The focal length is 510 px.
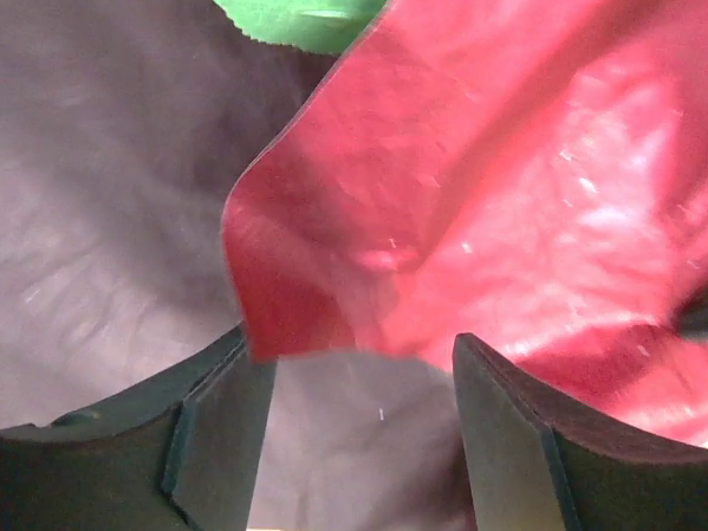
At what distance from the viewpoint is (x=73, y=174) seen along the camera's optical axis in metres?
0.159

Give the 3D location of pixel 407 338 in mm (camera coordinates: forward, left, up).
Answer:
(201, -21, -29)

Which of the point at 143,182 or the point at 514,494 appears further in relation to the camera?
the point at 143,182

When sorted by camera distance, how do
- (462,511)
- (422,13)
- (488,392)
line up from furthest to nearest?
(462,511)
(422,13)
(488,392)

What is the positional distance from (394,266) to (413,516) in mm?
143

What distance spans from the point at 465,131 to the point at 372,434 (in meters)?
0.136

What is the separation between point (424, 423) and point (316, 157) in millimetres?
132

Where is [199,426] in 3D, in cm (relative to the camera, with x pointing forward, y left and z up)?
(9.1, 2.8, -2.9)

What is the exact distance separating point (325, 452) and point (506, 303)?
0.337 feet

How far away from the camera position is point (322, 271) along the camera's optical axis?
174mm

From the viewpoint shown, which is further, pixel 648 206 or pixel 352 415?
pixel 352 415

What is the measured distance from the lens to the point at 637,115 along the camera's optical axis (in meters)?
0.167

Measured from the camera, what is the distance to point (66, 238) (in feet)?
0.548

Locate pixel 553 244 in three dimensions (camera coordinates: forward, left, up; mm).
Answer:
(186, -73, 8)

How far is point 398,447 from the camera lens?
0.757ft

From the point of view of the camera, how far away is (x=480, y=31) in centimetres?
14.5

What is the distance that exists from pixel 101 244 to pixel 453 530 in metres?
0.219

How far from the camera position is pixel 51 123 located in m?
0.152

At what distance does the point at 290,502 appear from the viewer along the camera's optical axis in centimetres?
23.3

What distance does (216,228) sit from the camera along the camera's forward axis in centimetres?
17.4

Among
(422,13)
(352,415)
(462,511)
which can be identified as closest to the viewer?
(422,13)

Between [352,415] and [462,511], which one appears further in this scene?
[462,511]
